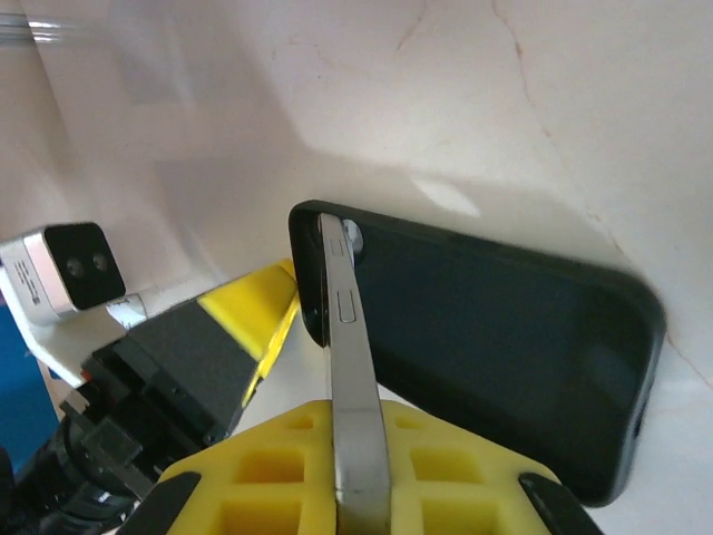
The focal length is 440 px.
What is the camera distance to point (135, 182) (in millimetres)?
438

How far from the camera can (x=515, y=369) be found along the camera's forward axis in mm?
132

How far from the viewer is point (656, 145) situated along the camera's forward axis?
0.10 metres

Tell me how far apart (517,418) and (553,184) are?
0.237 feet

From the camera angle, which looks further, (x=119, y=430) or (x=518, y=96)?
(x=119, y=430)

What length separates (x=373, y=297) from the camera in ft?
0.56

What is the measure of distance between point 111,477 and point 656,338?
0.23 metres

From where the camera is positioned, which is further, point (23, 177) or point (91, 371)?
point (23, 177)

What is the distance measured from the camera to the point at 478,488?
6.1cm

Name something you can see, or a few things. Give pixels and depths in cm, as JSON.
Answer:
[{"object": "black phone case", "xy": [501, 347], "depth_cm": 13.3}]

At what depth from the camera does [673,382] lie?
0.11 meters

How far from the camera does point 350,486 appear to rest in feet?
0.20

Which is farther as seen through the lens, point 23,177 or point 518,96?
point 23,177

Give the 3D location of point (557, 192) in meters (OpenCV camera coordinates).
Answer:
(0.054, -0.020, 0.117)

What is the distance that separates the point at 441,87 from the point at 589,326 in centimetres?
8.2

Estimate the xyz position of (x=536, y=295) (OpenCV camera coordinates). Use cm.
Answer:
(5.0, 0.8, 12.1)

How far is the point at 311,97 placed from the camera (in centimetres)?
18.6

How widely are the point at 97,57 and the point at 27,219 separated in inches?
14.55
